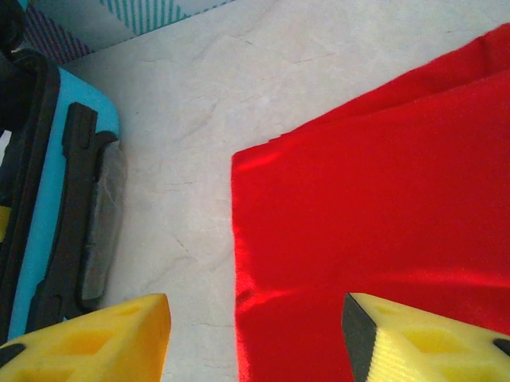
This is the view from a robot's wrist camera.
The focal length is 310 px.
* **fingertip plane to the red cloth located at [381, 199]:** 11 centimeters
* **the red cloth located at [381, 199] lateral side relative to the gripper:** right
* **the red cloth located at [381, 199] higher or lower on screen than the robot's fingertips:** higher
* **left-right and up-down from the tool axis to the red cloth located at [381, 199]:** right: 8 centimeters; down: 2 centimeters
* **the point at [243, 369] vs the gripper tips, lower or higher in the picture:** lower
